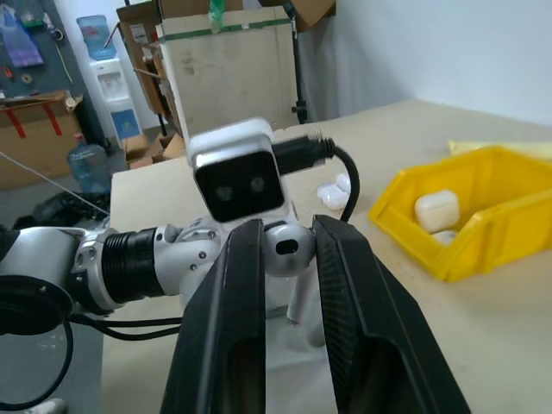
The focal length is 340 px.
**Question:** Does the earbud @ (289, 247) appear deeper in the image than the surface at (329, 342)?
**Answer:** Yep

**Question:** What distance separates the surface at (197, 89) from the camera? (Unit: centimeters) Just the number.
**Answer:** 112

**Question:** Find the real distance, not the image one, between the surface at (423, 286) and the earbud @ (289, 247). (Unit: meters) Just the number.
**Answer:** 0.28

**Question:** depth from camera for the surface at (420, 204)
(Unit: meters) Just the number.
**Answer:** 0.39

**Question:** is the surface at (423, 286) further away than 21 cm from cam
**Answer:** Yep

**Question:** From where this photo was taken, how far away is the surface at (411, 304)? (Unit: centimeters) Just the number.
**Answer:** 6

